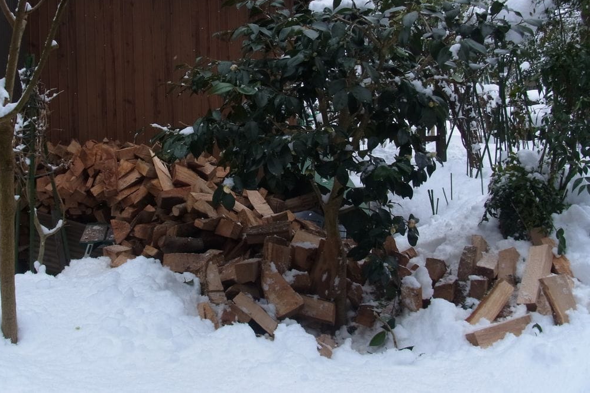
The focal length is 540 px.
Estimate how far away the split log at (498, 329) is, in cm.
279.1
